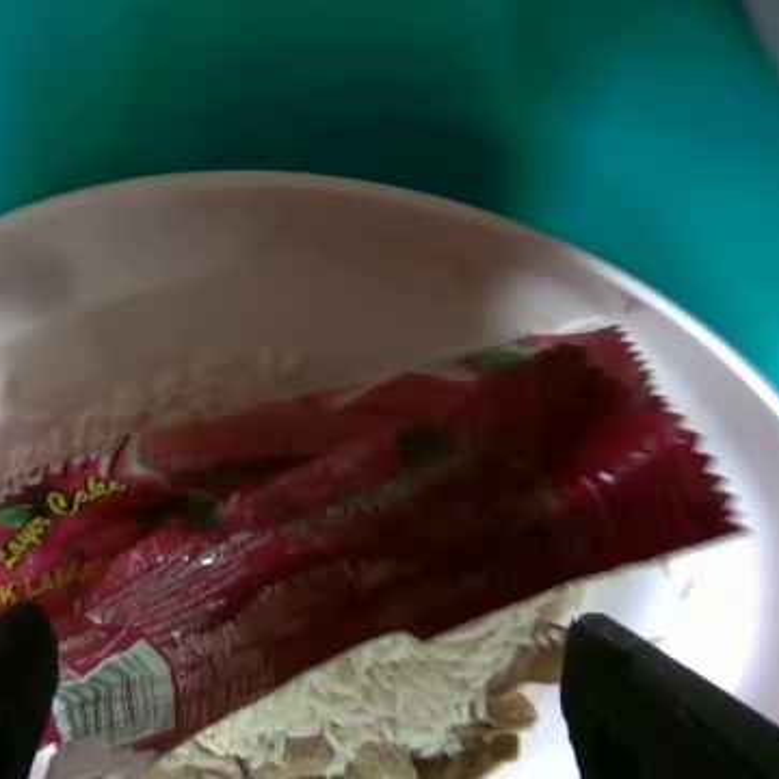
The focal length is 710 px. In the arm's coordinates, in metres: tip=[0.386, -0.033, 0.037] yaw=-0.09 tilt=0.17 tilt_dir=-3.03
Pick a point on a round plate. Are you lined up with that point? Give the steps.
Round plate: at (148, 271)
Going straight down, the gripper lands at: (341, 482)
Offset right in the picture ~ -0.029 m
Offset up in the picture ~ 0.041 m
Picture right, in the arm's axes = (cos(yaw), sin(yaw)) = (cos(-0.09), sin(-0.09)) = (0.996, -0.090)
Picture up, in the arm's axes = (-sin(yaw), cos(yaw)) = (0.090, 0.996)
Move = offset right * picture right + offset up * picture up = -0.029 * (0.996, -0.090) + 0.041 * (0.090, 0.996) = (-0.025, 0.043) m
Goal = tip + move = (0.386, -0.033) + (-0.025, 0.043) = (0.361, 0.010) m
Length of the move = sqrt((-0.025)**2 + 0.043**2) = 0.050 m
Lined up (within 0.02 m)? 0.050 >= 0.02, so no
